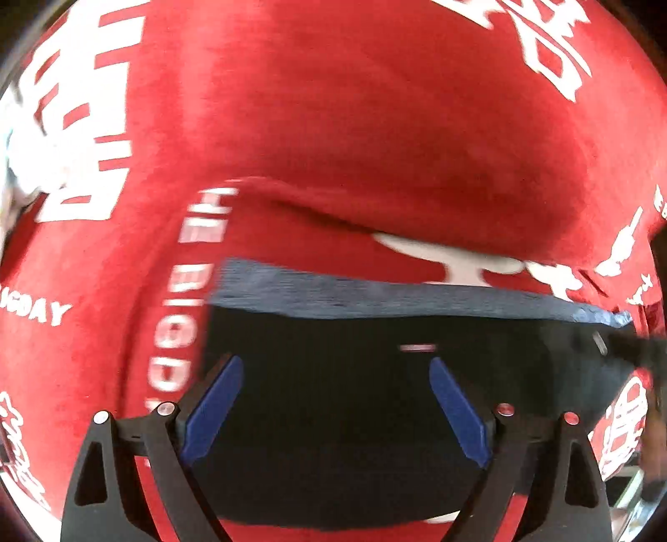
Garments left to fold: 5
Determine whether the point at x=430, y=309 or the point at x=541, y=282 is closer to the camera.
the point at x=430, y=309

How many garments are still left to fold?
5 garments

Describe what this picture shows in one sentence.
A gripper with blue-padded fingers is over a dark folded garment with a grey-blue band, lying on red fabric printed with white letters and shapes.

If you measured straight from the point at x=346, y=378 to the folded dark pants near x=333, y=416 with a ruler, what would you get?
3.0 cm

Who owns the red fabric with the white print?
I can't tell from the photo who owns it.

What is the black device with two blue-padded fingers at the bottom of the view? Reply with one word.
Gripper

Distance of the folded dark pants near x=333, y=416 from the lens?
16.9 cm

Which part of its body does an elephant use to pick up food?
An elephant picks up food with its trunk.

